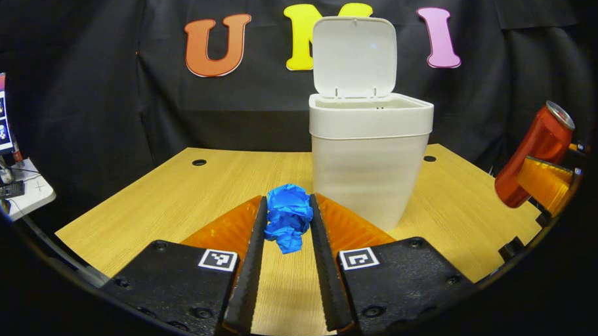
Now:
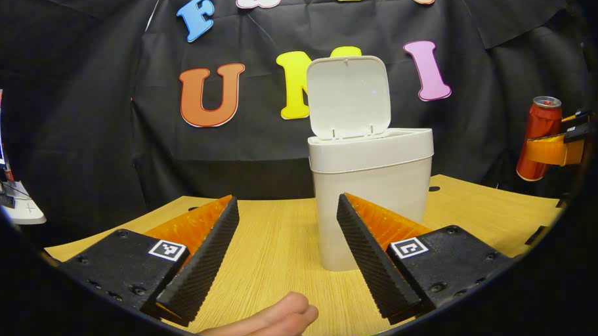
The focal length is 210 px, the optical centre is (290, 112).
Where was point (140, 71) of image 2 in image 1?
[144, 27]
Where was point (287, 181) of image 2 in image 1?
[289, 132]
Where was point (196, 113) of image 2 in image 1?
[201, 64]
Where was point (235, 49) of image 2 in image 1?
[242, 0]
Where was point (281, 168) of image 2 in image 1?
[285, 119]
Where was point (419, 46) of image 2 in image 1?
[434, 13]
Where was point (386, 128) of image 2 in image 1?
[389, 93]
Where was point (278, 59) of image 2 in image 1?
[286, 11]
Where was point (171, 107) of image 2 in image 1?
[176, 58]
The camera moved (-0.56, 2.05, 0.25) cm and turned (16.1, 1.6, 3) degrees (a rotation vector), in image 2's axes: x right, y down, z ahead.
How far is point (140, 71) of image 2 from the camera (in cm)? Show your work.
Same point in image 1: (144, 27)
Lens distortion: too large to triangulate
Depth by eye ~ 76.3 cm
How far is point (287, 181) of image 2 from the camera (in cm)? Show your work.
Same point in image 1: (289, 132)
Lens distortion: too large to triangulate
Depth by eye ~ 71.1 cm
